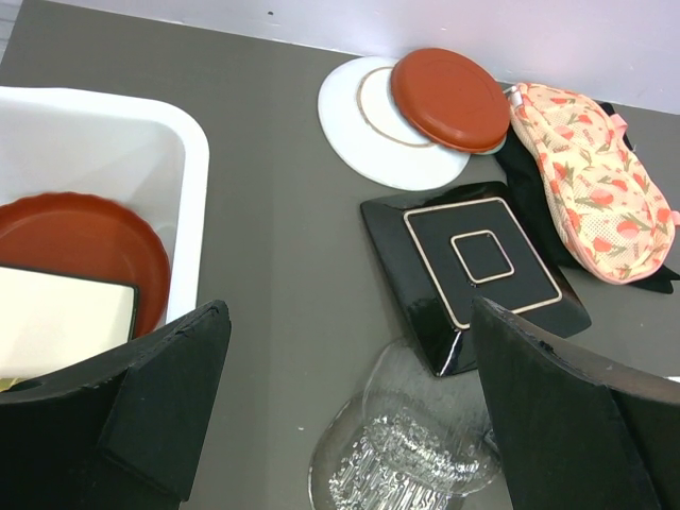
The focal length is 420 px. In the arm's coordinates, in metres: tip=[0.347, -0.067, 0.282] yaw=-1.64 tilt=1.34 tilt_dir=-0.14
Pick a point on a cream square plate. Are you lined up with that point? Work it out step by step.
Cream square plate: pixel (58, 319)
Going straight down, the gripper lands at: (275, 400)
Offset right in the picture: about -0.175 m
Offset up in the picture: about 0.046 m
Picture right, in the arm's axes = (cos(yaw), sin(yaw)) = (cos(-1.64), sin(-1.64)) = (-0.069, -0.998)
Picture up, in the arm's axes = (-sin(yaw), cos(yaw)) = (0.998, -0.069)
Move = offset right * picture right + offset up * picture up = -0.175 * (-0.069, -0.998) + 0.046 * (0.998, -0.069) = (0.058, 0.171) m
New position = tip + move = (0.347, -0.067) + (0.058, 0.171) = (0.405, 0.104) m
Length of the move = sqrt(0.058^2 + 0.171^2) = 0.181 m
Lined up (within 0.02 m)? 0.181 >= 0.02, so no
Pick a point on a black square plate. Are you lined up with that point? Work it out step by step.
Black square plate: pixel (478, 266)
Going straight down, the gripper lands at: (275, 400)
Offset right in the picture: about 0.201 m
Offset up in the picture: about 0.138 m
Picture right, in the arm's axes = (cos(yaw), sin(yaw)) = (cos(-1.64), sin(-1.64)) = (-0.069, -0.998)
Picture up, in the arm's axes = (-sin(yaw), cos(yaw)) = (0.998, -0.069)
Move = offset right * picture right + offset up * picture up = 0.201 * (-0.069, -0.998) + 0.138 * (0.998, -0.069) = (0.124, -0.210) m
New position = tip + move = (0.347, -0.067) + (0.124, -0.210) = (0.471, -0.277) m
Length of the move = sqrt(0.124^2 + (-0.210)^2) = 0.244 m
Lined up (within 0.02 m)? 0.244 >= 0.02, so no
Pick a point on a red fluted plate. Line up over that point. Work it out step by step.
Red fluted plate: pixel (85, 239)
Going straight down, the gripper lands at: (275, 400)
Offset right in the picture: about -0.183 m
Offset up in the picture: about 0.127 m
Picture right, in the arm's axes = (cos(yaw), sin(yaw)) = (cos(-1.64), sin(-1.64)) = (-0.069, -0.998)
Picture up, in the arm's axes = (-sin(yaw), cos(yaw)) = (0.998, -0.069)
Move = offset right * picture right + offset up * picture up = -0.183 * (-0.069, -0.998) + 0.127 * (0.998, -0.069) = (0.139, 0.174) m
New position = tip + move = (0.347, -0.067) + (0.139, 0.174) = (0.486, 0.107) m
Length of the move = sqrt(0.139^2 + 0.174^2) = 0.223 m
Lined up before the move (within 0.02 m)? 0.223 >= 0.02, so no
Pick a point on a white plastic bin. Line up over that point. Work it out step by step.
White plastic bin: pixel (191, 159)
Going straight down, the gripper lands at: (275, 400)
Offset right in the picture: about -0.084 m
Offset up in the picture: about 0.137 m
Picture right, in the arm's axes = (cos(yaw), sin(yaw)) = (cos(-1.64), sin(-1.64)) = (-0.069, -0.998)
Picture up, in the arm's axes = (-sin(yaw), cos(yaw)) = (0.998, -0.069)
Move = offset right * picture right + offset up * picture up = -0.084 * (-0.069, -0.998) + 0.137 * (0.998, -0.069) = (0.143, 0.074) m
New position = tip + move = (0.347, -0.067) + (0.143, 0.074) = (0.490, 0.007) m
Length of the move = sqrt(0.143^2 + 0.074^2) = 0.161 m
Lined up before the move (within 0.02 m)? 0.161 >= 0.02, so no
